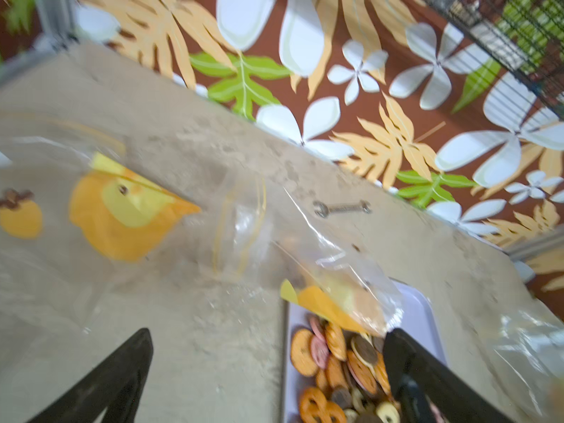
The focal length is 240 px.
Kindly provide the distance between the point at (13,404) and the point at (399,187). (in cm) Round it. 69 cm.
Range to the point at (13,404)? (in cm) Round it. 16 cm.
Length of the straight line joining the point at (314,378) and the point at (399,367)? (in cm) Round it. 21 cm.
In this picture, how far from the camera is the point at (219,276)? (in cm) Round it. 28 cm.
